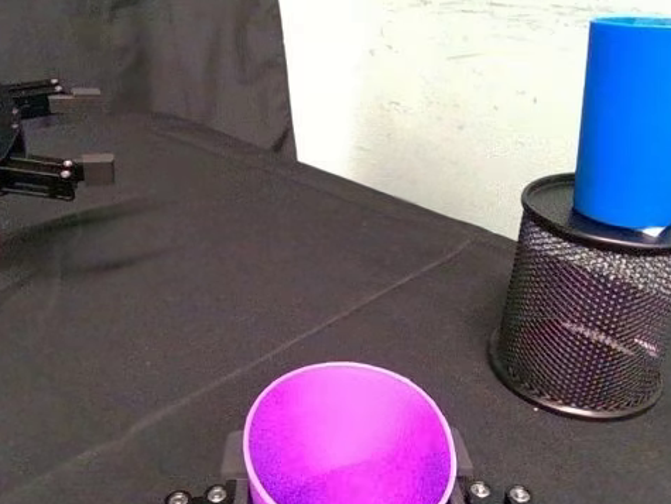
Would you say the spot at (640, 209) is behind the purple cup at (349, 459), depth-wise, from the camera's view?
Yes.
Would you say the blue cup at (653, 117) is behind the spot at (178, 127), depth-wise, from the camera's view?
No.
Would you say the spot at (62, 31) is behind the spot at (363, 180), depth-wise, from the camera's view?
No.
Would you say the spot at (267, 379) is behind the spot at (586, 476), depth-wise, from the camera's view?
Yes.
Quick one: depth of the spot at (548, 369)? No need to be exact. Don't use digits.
Twenty-eight centimetres.
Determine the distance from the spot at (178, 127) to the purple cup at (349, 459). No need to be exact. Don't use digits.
Sixty-six centimetres.
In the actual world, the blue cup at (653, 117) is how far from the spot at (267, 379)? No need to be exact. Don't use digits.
Twenty-two centimetres.
